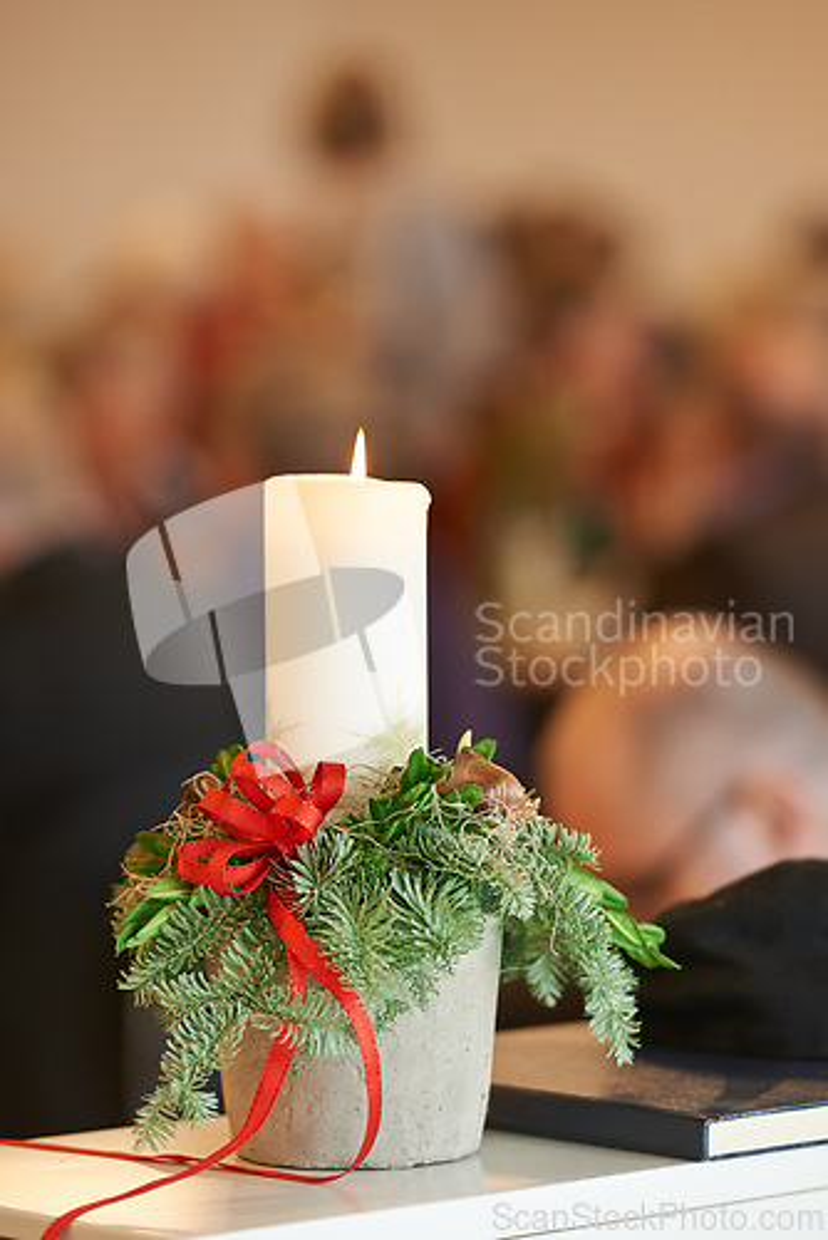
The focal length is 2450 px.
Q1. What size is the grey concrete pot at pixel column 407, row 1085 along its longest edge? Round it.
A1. around 13 cm

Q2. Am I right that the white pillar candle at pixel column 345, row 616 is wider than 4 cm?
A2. yes

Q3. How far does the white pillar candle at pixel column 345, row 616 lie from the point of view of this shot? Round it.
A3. around 112 cm

